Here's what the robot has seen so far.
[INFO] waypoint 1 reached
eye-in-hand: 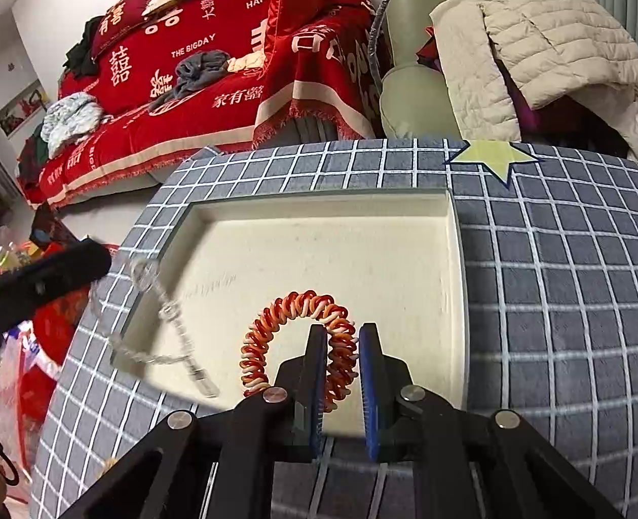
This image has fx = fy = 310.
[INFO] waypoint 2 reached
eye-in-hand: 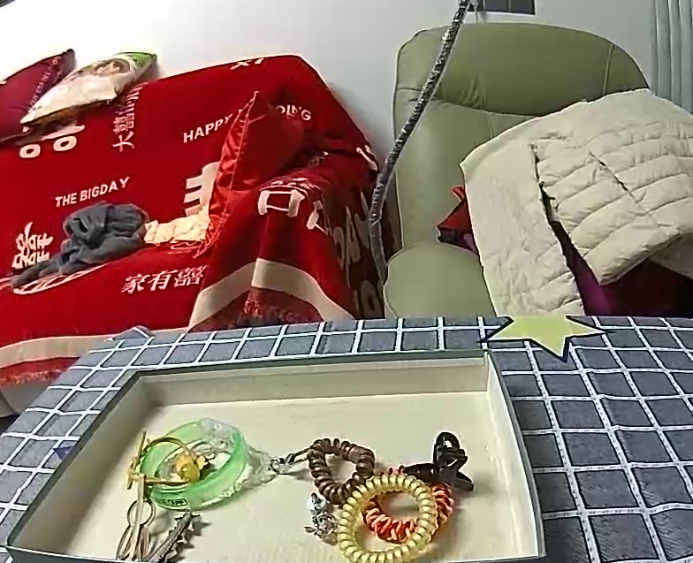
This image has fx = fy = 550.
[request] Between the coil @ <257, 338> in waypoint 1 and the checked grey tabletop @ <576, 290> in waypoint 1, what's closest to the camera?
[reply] The coil
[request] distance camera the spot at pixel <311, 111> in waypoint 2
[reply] Approximately 64.5 inches
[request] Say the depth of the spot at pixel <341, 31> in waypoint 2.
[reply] Approximately 69.0 inches
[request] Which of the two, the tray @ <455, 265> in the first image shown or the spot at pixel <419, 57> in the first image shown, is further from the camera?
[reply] The spot at pixel <419, 57> in the first image shown
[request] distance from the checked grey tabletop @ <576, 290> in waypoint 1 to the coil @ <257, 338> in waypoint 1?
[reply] Approximately 10.1 inches
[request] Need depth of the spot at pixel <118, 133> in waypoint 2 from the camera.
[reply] Approximately 66.5 inches
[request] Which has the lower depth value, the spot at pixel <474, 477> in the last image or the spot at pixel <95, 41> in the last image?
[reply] The spot at pixel <474, 477> in the last image
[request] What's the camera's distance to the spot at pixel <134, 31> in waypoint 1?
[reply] Approximately 49.2 inches
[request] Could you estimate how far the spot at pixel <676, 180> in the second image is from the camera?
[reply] Approximately 25.3 inches
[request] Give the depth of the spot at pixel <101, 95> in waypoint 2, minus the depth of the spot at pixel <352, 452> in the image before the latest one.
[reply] 57.2 inches
